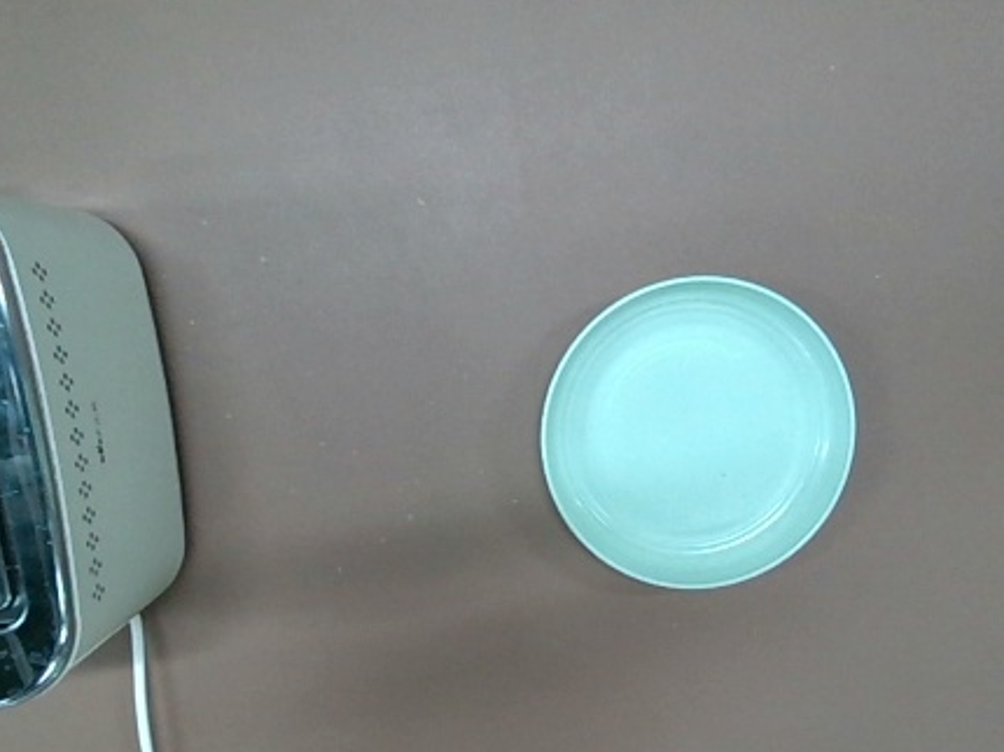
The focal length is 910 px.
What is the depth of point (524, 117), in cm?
55.7
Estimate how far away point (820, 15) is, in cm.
55.0
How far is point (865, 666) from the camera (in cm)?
62.3
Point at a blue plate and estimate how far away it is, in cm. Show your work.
Location: (701, 402)
Edge pixels: (542, 433), (853, 433)
Size in pixels = 853 - 542 = 311 px
Actual size ≈ 19.8 cm
Depth = focal length × actual size / size in pixels = 910 × 19.8 / 311 = 57.9 cm
